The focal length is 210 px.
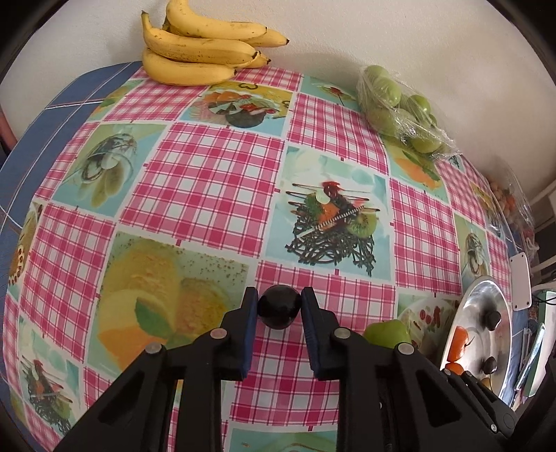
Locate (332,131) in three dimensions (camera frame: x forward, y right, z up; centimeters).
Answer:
(22.3, 6.5, 12.8)

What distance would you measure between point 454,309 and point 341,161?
0.214m

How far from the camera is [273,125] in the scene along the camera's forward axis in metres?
0.207

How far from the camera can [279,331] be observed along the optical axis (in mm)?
139

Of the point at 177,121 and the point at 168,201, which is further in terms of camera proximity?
the point at 177,121

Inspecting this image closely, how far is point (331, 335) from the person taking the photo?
7.7cm

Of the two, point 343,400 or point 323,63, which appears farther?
point 323,63

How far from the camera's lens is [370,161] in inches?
8.50

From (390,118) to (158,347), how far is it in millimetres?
305

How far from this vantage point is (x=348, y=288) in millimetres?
159

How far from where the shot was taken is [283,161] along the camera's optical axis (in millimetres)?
191

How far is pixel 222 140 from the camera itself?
18.8 cm

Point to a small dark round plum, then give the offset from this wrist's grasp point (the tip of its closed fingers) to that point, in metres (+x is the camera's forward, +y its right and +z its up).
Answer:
(279, 312), offset (-0.017, 0.001, -0.005)

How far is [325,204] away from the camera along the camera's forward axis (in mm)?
183

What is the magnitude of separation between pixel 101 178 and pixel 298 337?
22.9 centimetres

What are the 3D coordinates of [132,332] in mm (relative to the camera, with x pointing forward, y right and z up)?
(116, -104, -66)

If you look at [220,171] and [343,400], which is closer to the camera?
[343,400]

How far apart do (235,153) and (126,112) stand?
176 millimetres
